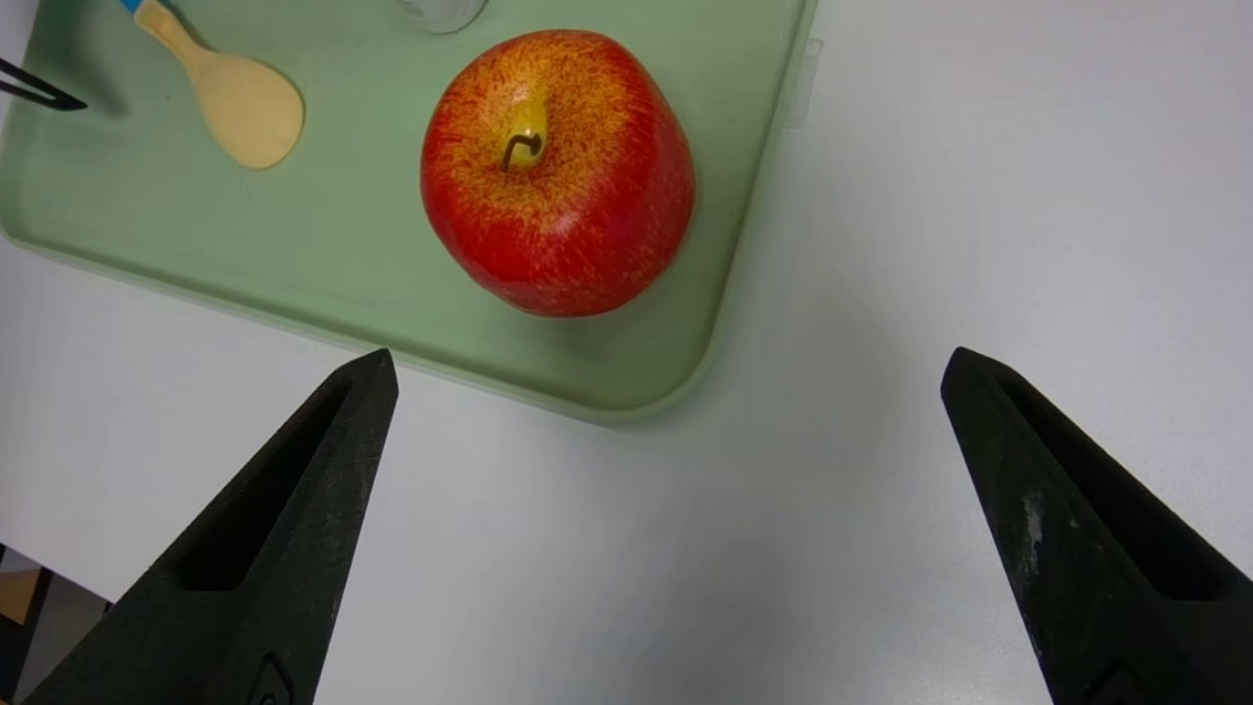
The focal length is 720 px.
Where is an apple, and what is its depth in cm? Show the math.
Position in the image: (557, 162)
Endpoints: (473, 62), (643, 289)
Apparent span = sqrt((643 - 473)^2 + (289 - 62)^2) = 284 px
True span ≈ 7.9 cm
Depth = focal length * true span / apparent span = 720 * 7.9 / 284 = 20.0 cm
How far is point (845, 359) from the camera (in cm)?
22.4
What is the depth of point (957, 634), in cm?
20.7
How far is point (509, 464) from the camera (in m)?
0.260
